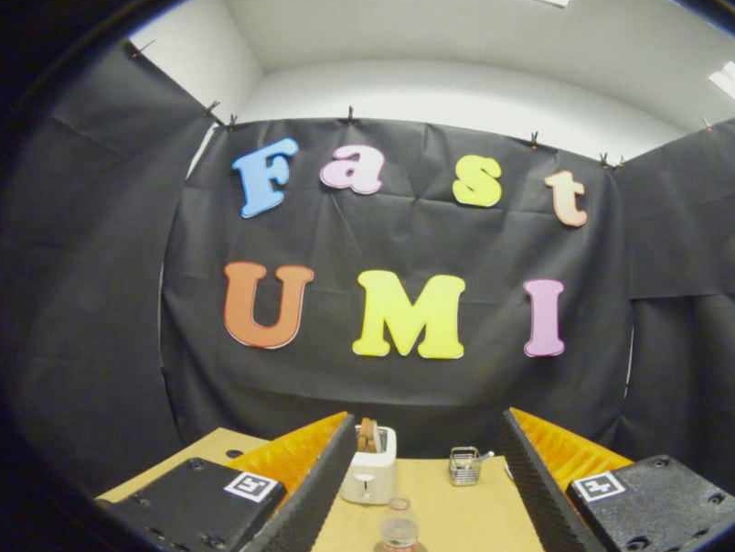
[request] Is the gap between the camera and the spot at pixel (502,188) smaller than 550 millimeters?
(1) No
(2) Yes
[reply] 1
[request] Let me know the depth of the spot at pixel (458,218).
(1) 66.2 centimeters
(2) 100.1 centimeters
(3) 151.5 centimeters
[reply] 2
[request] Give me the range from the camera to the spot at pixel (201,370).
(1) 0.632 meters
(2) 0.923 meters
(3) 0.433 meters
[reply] 2
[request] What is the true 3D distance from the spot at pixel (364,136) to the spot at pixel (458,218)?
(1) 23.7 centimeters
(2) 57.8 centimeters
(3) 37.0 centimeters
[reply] 2
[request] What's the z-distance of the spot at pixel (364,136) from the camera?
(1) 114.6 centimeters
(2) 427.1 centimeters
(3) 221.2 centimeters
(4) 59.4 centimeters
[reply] 1
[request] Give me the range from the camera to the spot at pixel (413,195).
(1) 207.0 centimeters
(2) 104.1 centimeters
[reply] 2
